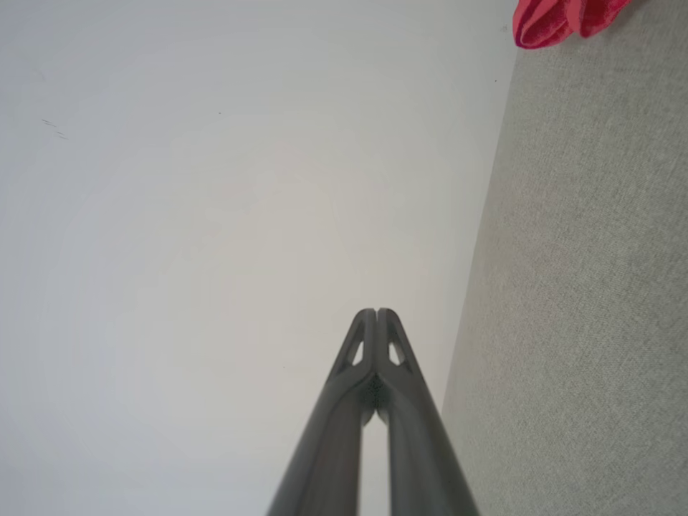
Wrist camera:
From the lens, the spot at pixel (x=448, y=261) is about 66.4 cm away.
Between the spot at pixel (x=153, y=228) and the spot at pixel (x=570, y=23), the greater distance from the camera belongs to the spot at pixel (x=153, y=228).
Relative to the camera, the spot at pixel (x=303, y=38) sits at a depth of 50.1 cm.
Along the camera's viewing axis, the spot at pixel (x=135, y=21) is 47.5 cm out.
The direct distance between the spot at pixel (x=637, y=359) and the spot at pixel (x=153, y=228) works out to 66.8 cm.
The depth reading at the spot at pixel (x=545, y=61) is 24.5 cm.
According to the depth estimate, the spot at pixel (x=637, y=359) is 14.9 cm from the camera.
